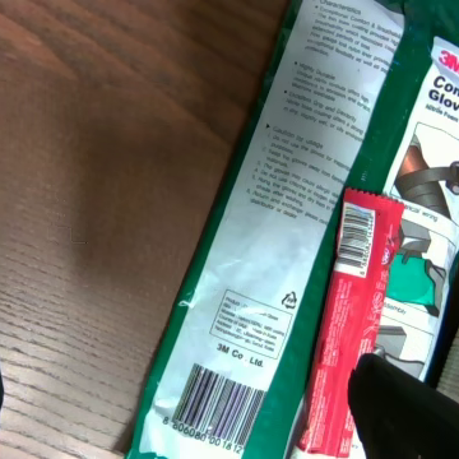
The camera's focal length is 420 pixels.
[request] If the robot turns its camera a little to the right, does the red snack bag near (371, 212) move toward the middle of the view?
[reply] Yes
[request] Which side border of the image, right or left, has less space between it and the red snack bag near (371, 212)?
[reply] Right
